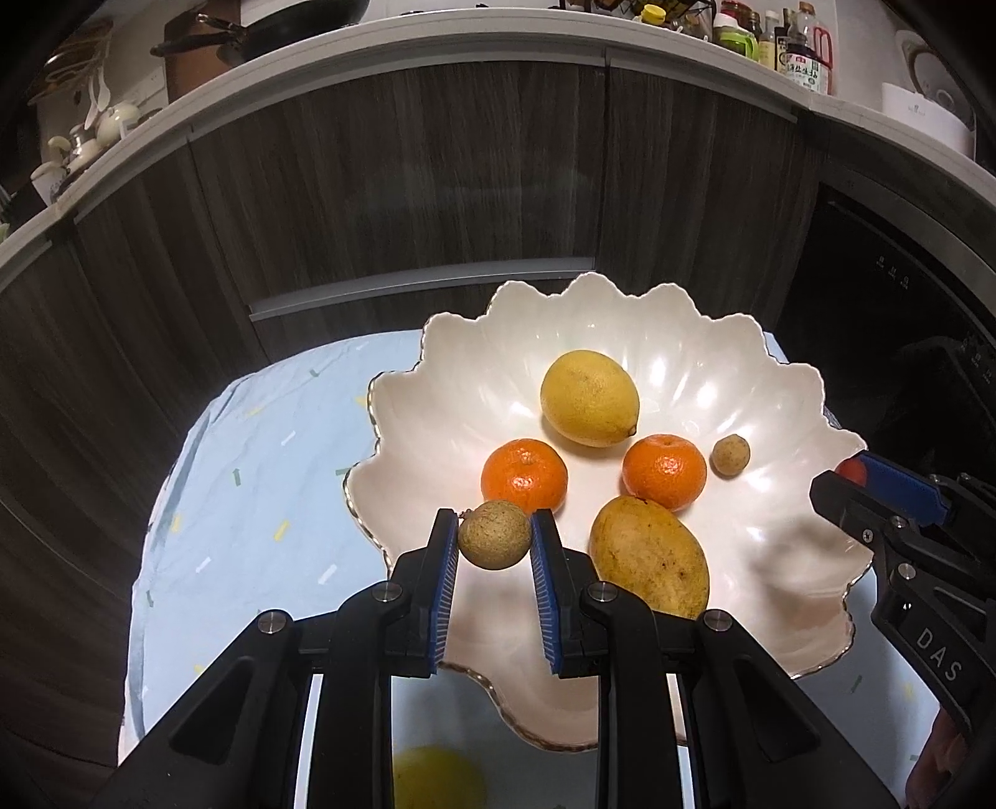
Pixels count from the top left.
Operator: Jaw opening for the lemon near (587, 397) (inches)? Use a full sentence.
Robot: A gripper closing on the lemon near (587, 397) needs an opening of about 2.3 inches.
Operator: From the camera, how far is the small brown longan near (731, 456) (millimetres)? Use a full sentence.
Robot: Looking through the camera, the small brown longan near (731, 456) is about 199 millimetres away.
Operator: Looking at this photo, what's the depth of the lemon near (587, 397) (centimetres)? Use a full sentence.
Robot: The lemon near (587, 397) appears at a camera distance of 20.2 centimetres.
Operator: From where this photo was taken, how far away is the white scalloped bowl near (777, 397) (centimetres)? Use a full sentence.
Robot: Looking through the camera, the white scalloped bowl near (777, 397) is about 20.6 centimetres away.
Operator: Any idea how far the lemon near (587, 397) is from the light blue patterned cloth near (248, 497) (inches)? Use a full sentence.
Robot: As the crow flies, the lemon near (587, 397) to the light blue patterned cloth near (248, 497) is 9.1 inches.
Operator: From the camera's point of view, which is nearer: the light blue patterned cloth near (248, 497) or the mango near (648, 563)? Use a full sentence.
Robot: Of the light blue patterned cloth near (248, 497) and the mango near (648, 563), the one in front from the camera's view is the mango.
